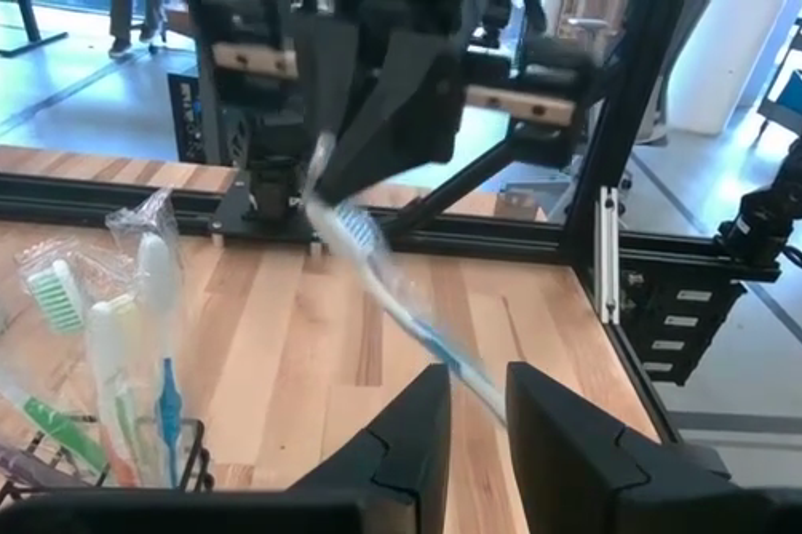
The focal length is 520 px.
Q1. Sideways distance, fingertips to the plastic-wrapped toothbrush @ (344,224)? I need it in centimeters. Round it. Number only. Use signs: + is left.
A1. 4

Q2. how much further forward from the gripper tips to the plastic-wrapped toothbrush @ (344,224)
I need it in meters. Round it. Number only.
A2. 0.09

